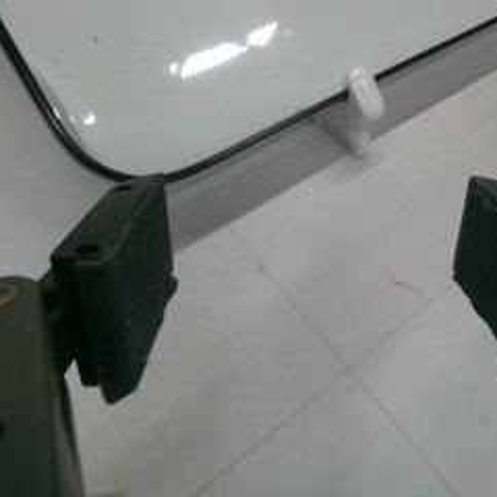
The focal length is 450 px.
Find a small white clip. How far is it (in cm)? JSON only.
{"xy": [346, 119], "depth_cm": 19.9}
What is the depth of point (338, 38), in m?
0.185
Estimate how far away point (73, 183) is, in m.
0.189
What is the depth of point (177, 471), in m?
0.134
